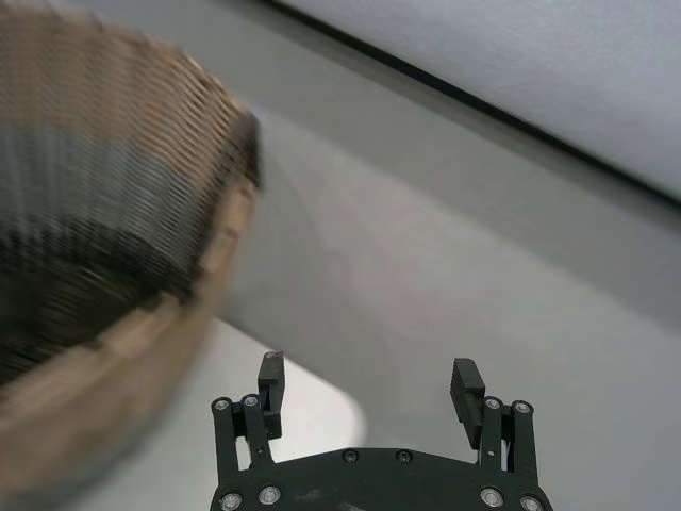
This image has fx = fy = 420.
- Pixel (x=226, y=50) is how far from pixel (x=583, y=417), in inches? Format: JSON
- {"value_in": 27}
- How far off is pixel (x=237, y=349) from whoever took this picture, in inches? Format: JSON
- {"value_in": 23}
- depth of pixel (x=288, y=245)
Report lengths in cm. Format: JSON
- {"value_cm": 65}
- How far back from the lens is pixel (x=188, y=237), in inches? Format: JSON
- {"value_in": 20}
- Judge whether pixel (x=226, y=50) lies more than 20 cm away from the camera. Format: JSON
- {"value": true}
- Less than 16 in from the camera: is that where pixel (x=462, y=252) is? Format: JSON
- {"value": false}
